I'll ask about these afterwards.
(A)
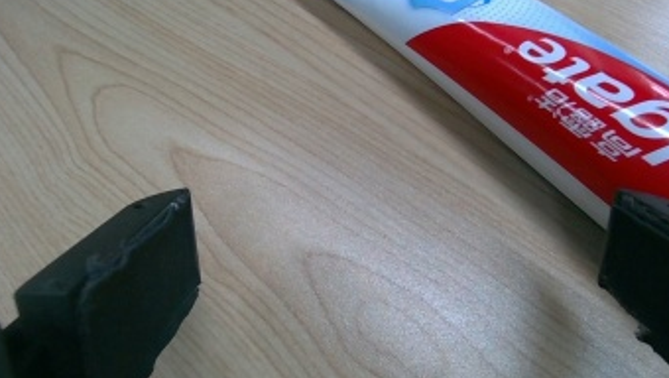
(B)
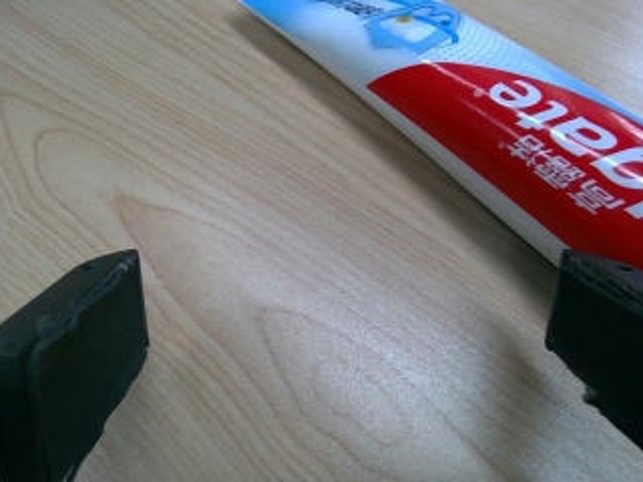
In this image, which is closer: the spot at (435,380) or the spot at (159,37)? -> Should be the spot at (435,380).
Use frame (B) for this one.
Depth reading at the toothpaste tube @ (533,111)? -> About 10.5 cm.
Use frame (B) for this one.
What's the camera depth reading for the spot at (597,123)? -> Close to 10.0 cm.
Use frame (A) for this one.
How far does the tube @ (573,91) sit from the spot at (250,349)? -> 10.2 cm
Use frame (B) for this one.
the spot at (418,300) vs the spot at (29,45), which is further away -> The spot at (29,45) is deeper.
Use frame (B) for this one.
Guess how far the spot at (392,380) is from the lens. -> The spot at (392,380) sits about 10.5 cm away.
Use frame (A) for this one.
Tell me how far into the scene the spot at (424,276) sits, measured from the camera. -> Roughly 11.4 cm from the viewpoint.
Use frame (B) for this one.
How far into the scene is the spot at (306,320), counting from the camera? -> 11.2 cm, roughly.
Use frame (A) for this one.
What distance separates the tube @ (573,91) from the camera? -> 10.1 cm, roughly.
